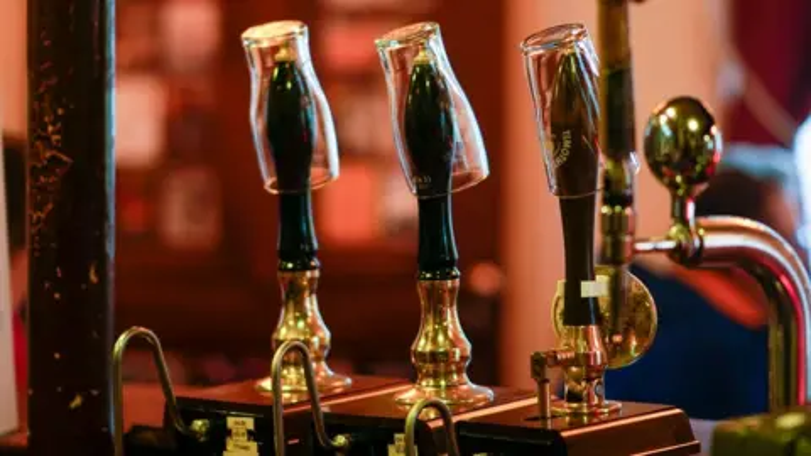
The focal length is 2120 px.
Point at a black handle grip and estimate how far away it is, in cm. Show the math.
Location: (576, 181)
Edge pixels: (573, 53), (580, 323)
Size in pixels = sqrt((580 - 573)^2 + (323 - 53)^2) = 270 px
Actual size: about 23.2 cm
Depth = focal length * actual size / size in pixels = 2120 * 23.2 / 270 = 182.2 cm
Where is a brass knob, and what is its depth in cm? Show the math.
Location: (683, 146)
Edge pixels: (680, 97), (686, 196)
Size in pixels = sqrt((686 - 680)^2 + (196 - 97)^2) = 99 px
Actual size: about 8.1 cm
Depth = focal length * actual size / size in pixels = 2120 * 8.1 / 99 = 173.5 cm
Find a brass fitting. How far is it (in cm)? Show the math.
Location: (441, 350)
Edge pixels: (435, 281), (448, 404)
Size in pixels = sqrt((448 - 435)^2 + (404 - 281)^2) = 124 px
Actual size: about 11.3 cm
Depth = focal length * actual size / size in pixels = 2120 * 11.3 / 124 = 193.2 cm
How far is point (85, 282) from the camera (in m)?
1.977
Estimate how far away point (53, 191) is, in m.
1.965
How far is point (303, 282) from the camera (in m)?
2.067
